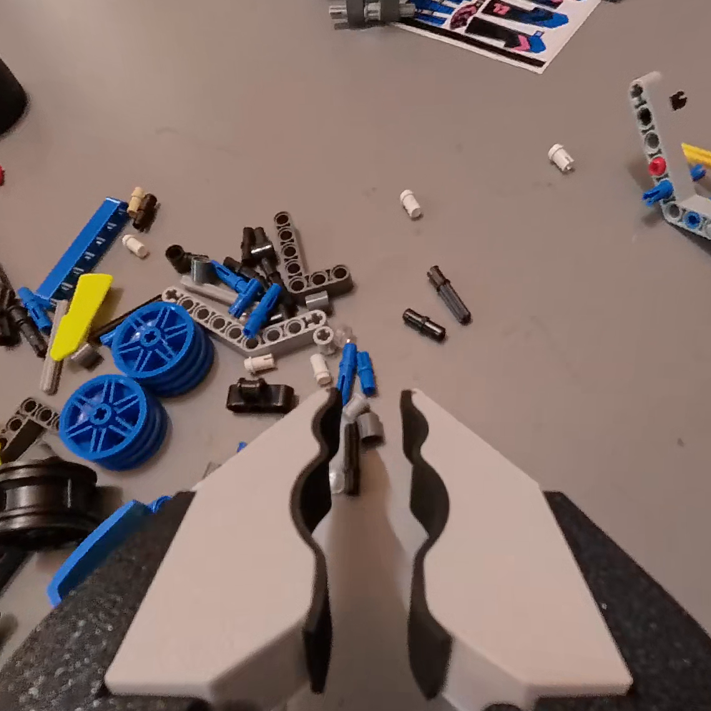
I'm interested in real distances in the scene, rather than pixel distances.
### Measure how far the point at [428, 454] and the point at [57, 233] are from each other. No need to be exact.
approx 8 inches

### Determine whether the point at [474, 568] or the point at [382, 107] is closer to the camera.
The point at [474, 568] is closest.

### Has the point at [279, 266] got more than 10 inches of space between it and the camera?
Nope.

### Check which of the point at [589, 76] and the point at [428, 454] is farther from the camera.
The point at [589, 76], by depth.

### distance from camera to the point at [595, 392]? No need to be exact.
About 6 inches.

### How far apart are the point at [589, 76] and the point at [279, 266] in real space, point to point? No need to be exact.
Best guess: 6 inches.

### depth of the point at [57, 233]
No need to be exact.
Estimated at 9 inches.

